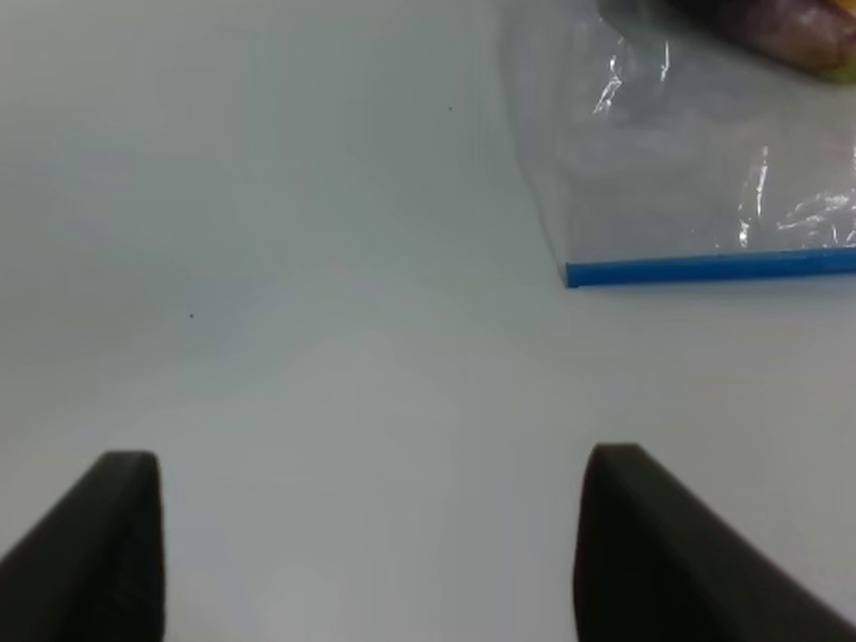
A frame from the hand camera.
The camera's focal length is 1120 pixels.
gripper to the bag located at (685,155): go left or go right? right
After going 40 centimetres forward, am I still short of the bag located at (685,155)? Nope.
